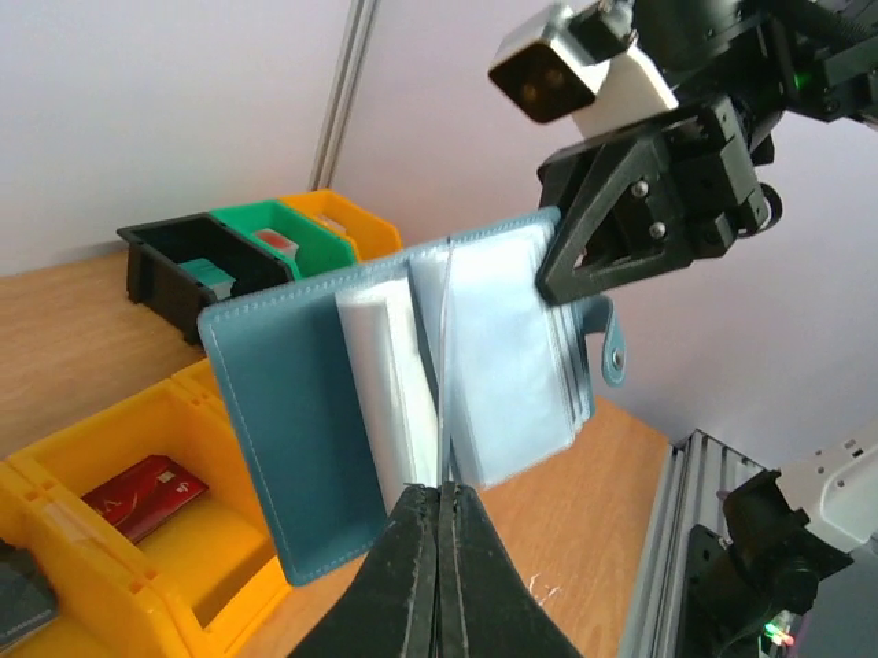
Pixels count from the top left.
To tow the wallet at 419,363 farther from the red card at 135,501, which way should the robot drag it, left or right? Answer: Right.
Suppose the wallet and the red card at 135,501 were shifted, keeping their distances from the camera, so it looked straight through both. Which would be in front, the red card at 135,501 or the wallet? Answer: The wallet.
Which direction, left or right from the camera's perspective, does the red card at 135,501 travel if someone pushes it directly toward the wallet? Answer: Right.
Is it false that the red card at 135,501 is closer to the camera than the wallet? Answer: Yes.
